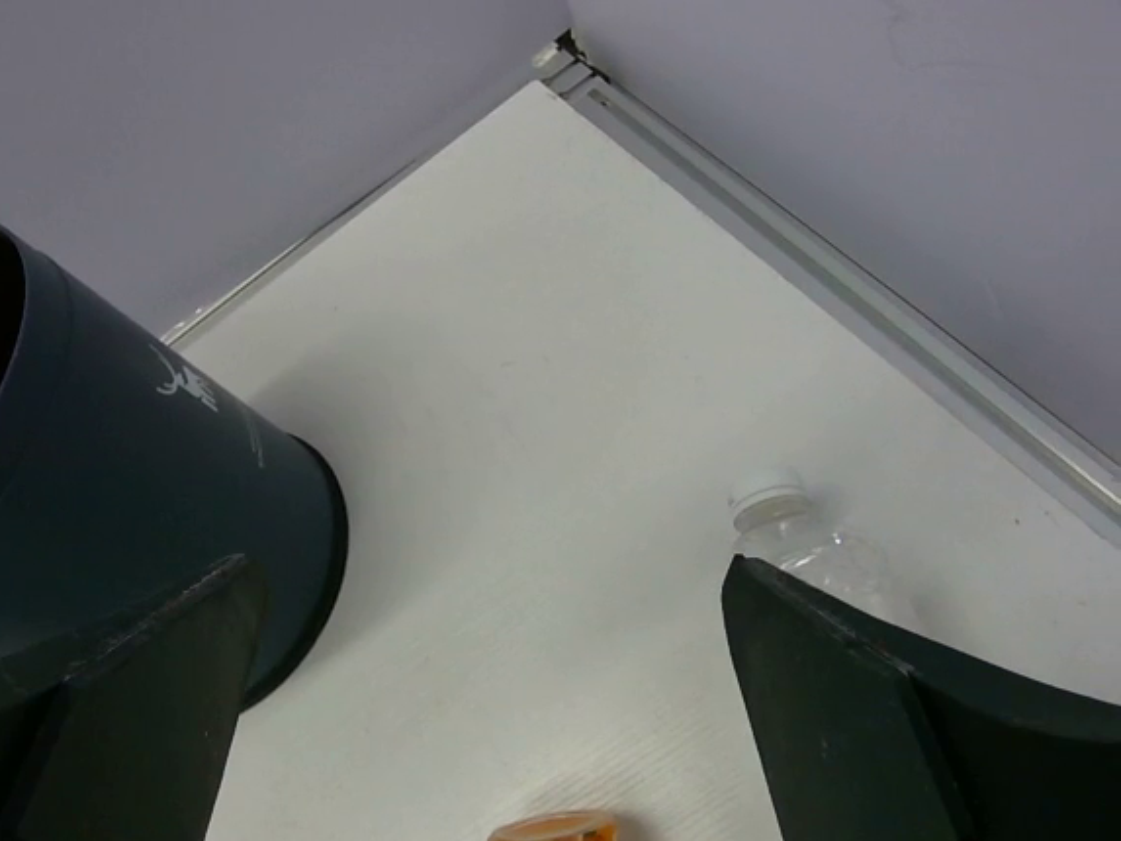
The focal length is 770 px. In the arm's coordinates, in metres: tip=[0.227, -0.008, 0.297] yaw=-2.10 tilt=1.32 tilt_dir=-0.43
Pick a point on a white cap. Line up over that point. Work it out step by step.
White cap: pixel (771, 484)
Spot straight below the gripper: (698, 740)
Offset right in the image ≈ 0.055 m
Offset up in the image ≈ 0.116 m
Image right, in the arm's axes = (cos(yaw), sin(yaw)) = (cos(-2.10), sin(-2.10)) = (-0.505, -0.863)
Image up, in the arm's axes = (-sin(yaw), cos(yaw)) = (0.863, -0.505)
Move = offset right × image right + offset up × image up = 0.055 × (-0.505, -0.863) + 0.116 × (0.863, -0.505) = (0.072, -0.106) m
New position = tip + move = (0.227, -0.008) + (0.072, -0.106) = (0.299, -0.114) m
Distance to move = √(0.072² + (-0.106)²) = 0.128 m
Lined up already (within 0.02 m)? 0.128 ≥ 0.02, so no
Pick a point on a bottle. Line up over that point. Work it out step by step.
Bottle: pixel (779, 523)
Spot straight below the gripper: (698, 740)
Offset right in the image ≈ 0.056 m
Offset up in the image ≈ 0.096 m
Image right, in the arm's axes = (cos(yaw), sin(yaw)) = (cos(-2.10), sin(-2.10)) = (-0.505, -0.863)
Image up, in the arm's axes = (-sin(yaw), cos(yaw)) = (0.863, -0.505)
Move = offset right × image right + offset up × image up = 0.056 × (-0.505, -0.863) + 0.096 × (0.863, -0.505) = (0.055, -0.097) m
New position = tip + move = (0.227, -0.008) + (0.055, -0.097) = (0.282, -0.105) m
Distance to move = √(0.055² + (-0.097)²) = 0.112 m
Lined up already (within 0.02 m)? 0.112 ≥ 0.02, so no
